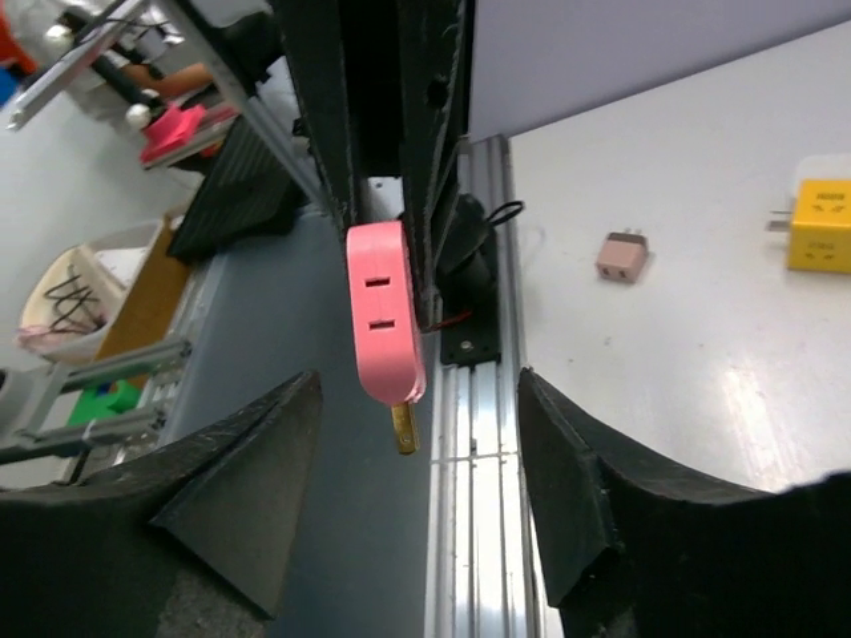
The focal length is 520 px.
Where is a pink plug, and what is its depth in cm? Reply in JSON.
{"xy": [391, 371], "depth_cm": 14.9}
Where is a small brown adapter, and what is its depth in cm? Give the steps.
Pixel: (621, 258)
Edge pixels: (616, 279), (628, 232)
Span in pixels = √((628 − 616)² + (279 − 232)²) = 49 px
Actual span ≈ 5.2 cm
Depth = focal length × actual span ÷ span in pixels = 520 × 5.2 ÷ 49 = 55.2 cm
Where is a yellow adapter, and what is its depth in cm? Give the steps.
Pixel: (819, 226)
Edge pixels: (810, 180), (810, 269)
Span in pixels = 269 − 180 = 89 px
Actual span ≈ 7.8 cm
Depth = focal length × actual span ÷ span in pixels = 520 × 7.8 ÷ 89 = 45.6 cm
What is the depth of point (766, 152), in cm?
57.0
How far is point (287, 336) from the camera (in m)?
0.732
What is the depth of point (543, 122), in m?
0.775
